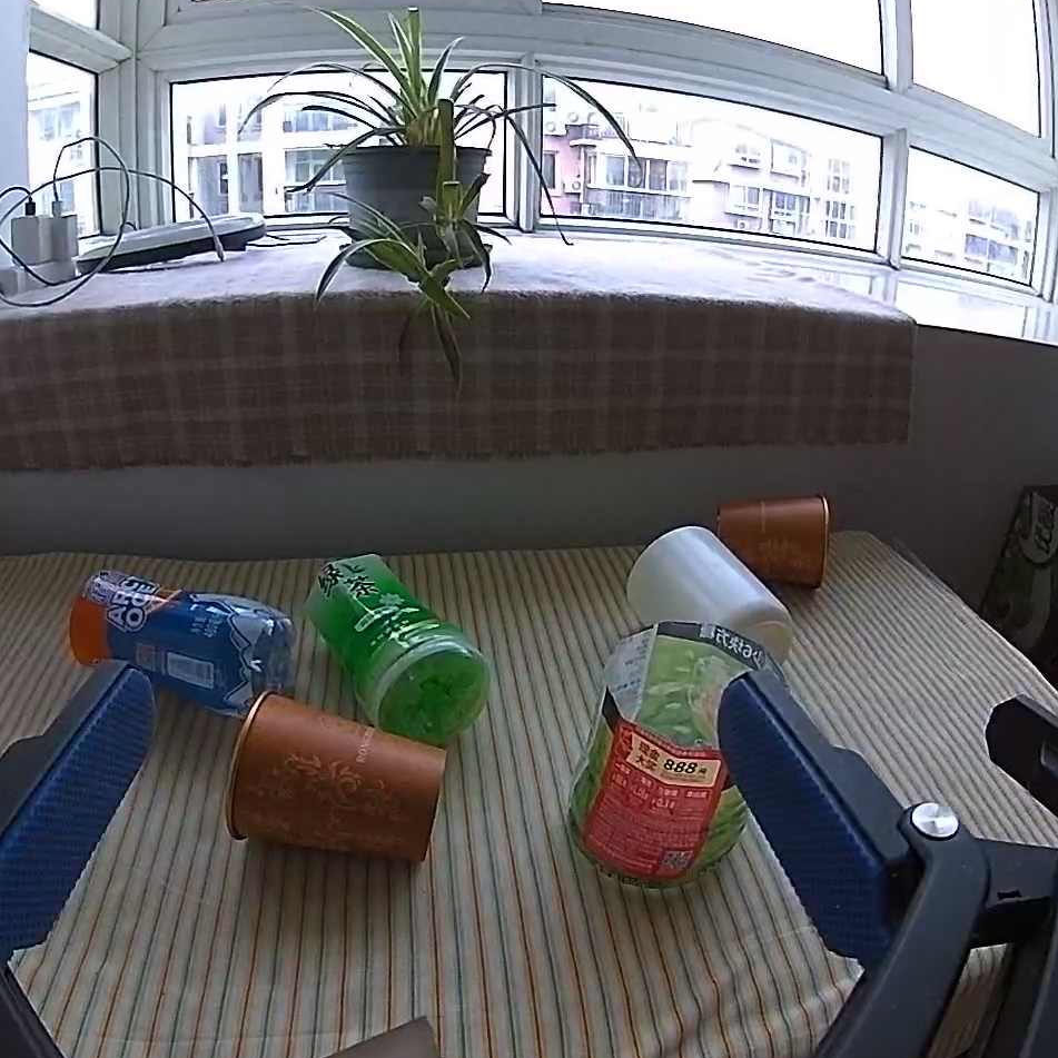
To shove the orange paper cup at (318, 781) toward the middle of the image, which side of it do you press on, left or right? left
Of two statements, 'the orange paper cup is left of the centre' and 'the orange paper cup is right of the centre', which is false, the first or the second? the second
